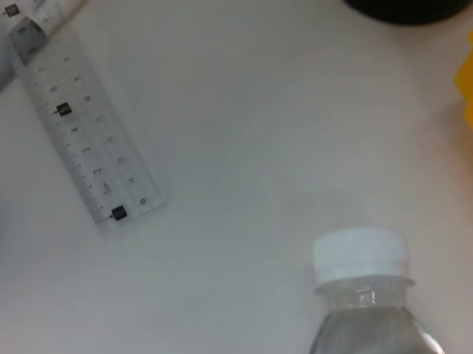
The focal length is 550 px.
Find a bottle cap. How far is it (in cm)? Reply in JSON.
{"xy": [360, 252], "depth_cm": 20.2}
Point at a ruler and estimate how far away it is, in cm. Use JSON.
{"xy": [108, 173], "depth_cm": 22.9}
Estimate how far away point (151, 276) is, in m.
0.219
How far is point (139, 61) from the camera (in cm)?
24.4
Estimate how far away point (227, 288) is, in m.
0.218
